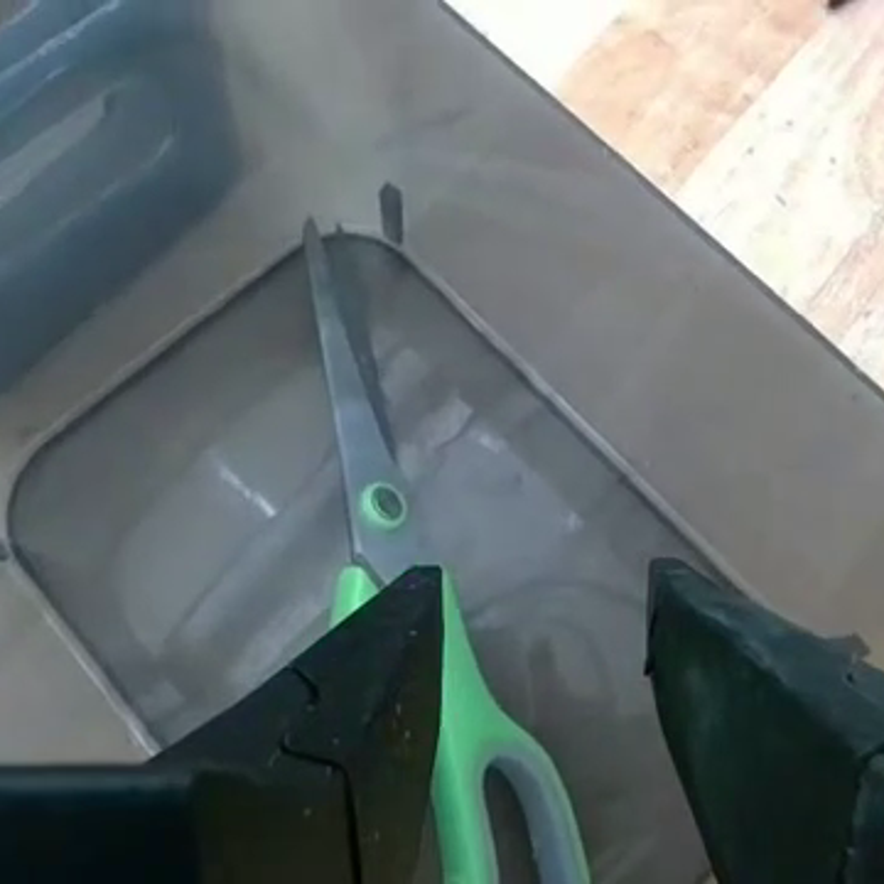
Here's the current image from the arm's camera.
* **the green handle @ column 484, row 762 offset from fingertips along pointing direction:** 0.03 m
